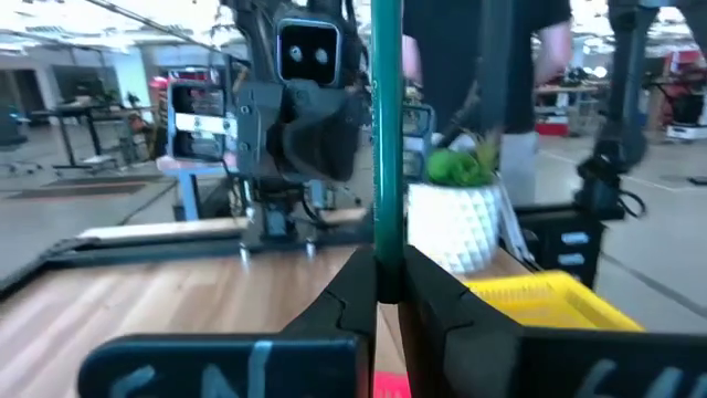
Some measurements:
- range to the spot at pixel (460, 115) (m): 0.565
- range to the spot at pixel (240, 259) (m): 0.578
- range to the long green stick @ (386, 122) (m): 0.093
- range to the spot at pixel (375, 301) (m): 0.070
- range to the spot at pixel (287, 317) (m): 0.425
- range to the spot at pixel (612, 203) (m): 0.645
